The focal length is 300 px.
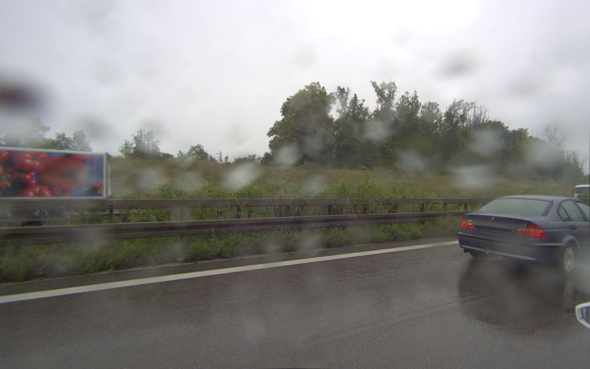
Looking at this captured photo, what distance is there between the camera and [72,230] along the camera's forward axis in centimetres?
537

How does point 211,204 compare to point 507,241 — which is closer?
point 507,241

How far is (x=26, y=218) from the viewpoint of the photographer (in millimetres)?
6959

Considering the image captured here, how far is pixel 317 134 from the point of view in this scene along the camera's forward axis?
2500 inches

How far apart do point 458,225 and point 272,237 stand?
3973mm

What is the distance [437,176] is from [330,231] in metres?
56.5

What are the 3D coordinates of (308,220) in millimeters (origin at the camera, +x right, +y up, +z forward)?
(309, -846, 7892)

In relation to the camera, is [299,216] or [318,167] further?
[318,167]

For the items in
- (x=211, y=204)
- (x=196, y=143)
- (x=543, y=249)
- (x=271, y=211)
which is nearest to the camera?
(x=543, y=249)

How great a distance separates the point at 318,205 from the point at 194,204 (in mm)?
3421

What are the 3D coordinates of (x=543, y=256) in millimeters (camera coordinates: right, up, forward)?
(4089, -1110, 5028)

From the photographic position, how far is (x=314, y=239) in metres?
7.70

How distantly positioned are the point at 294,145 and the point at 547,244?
58613 millimetres

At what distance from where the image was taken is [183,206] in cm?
685

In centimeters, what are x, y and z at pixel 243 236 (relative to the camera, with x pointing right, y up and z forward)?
(-120, -105, 671)

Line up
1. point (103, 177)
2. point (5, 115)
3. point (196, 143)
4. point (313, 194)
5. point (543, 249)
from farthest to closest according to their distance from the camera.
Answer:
point (196, 143), point (5, 115), point (103, 177), point (313, 194), point (543, 249)

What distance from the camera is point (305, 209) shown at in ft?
27.8

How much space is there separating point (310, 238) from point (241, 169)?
3181cm

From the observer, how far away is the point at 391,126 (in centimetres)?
7351

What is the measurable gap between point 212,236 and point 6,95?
1951 inches

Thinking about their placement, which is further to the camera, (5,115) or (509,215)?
(5,115)

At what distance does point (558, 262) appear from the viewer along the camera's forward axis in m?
5.28

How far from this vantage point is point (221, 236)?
6.70 metres
